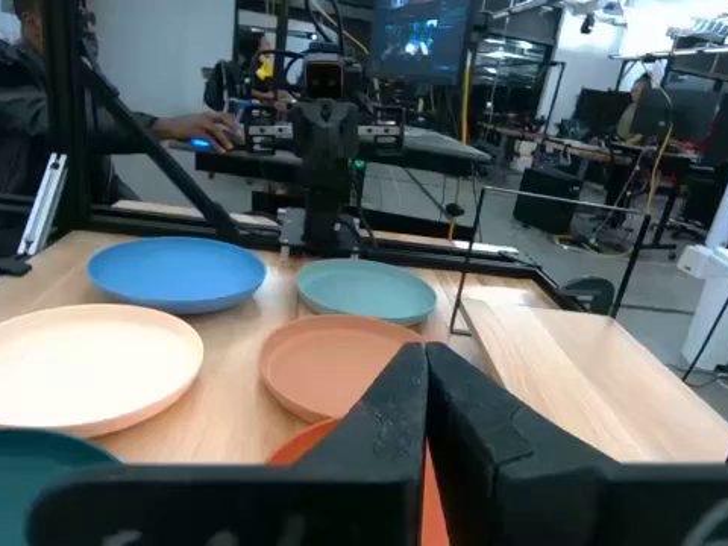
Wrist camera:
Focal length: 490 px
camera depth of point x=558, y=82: 171.9 in
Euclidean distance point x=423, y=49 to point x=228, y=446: 40.7 in
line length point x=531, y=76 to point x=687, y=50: 48.5 in
